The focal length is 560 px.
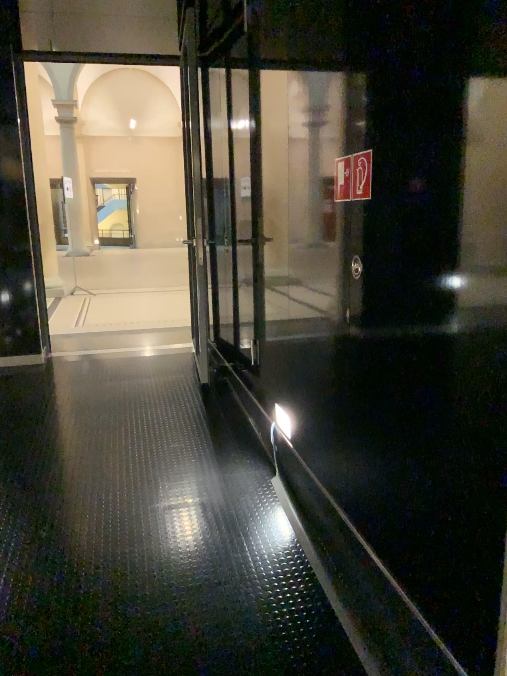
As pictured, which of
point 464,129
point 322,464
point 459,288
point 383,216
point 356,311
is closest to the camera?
point 464,129

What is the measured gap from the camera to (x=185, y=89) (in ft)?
12.9

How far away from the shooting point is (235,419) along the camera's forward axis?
3770mm

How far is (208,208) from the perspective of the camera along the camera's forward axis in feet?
14.8

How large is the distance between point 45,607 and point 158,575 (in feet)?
1.40

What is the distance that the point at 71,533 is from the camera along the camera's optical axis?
8.22 feet

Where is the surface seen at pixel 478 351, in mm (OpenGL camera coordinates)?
(526, -48, -1312)

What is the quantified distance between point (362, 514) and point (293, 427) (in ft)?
2.81

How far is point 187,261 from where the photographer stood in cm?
463

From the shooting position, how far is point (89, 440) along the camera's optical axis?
11.1 ft

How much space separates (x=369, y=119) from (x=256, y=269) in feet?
7.86

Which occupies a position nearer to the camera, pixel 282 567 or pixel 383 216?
pixel 383 216

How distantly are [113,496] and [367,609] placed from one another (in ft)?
4.49

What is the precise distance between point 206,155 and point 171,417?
6.85 feet

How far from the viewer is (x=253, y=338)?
4207 mm

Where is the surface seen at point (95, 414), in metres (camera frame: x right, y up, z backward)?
(-1.07, -0.57, -3.82)

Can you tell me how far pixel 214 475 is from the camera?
9.87ft

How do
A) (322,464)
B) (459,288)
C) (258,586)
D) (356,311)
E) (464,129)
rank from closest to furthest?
(464,129), (459,288), (356,311), (258,586), (322,464)

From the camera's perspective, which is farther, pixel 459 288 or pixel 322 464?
pixel 322 464

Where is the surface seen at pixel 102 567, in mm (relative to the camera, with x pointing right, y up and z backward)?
(-607, -964, -2285)

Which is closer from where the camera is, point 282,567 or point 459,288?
point 459,288

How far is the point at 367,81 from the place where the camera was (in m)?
1.72

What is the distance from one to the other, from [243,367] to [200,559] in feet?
6.63
